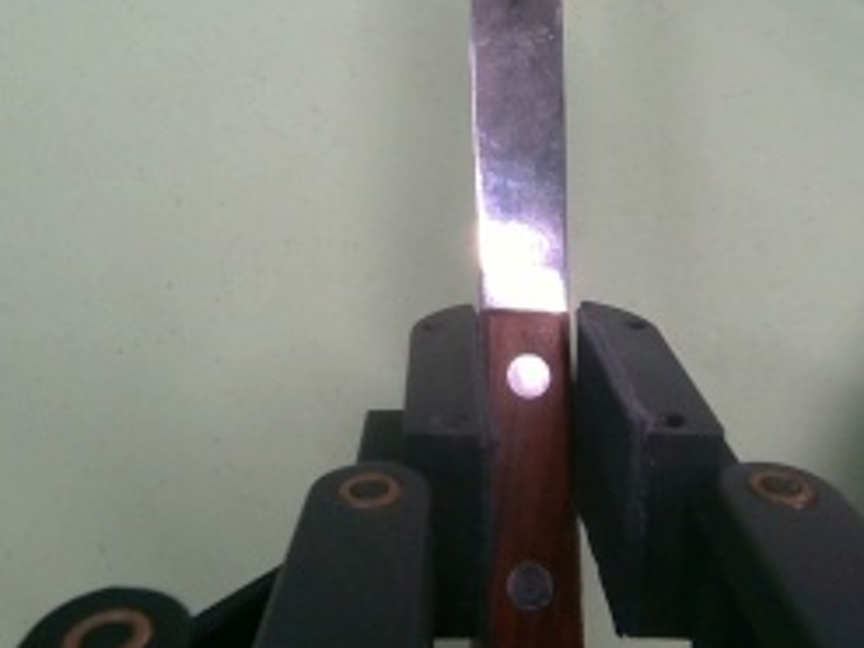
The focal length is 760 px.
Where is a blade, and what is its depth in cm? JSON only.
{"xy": [533, 110], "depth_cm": 10.2}
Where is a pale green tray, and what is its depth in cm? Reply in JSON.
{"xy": [96, 176], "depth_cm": 17.0}
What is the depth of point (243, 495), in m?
0.148
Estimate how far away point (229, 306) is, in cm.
15.9
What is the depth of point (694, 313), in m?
0.151
